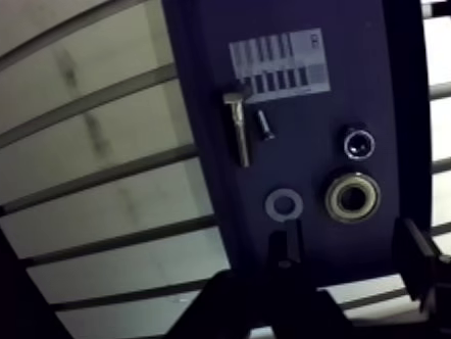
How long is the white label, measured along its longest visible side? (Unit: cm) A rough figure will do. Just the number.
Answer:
5
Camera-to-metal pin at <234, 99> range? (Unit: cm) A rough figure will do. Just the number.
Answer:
20
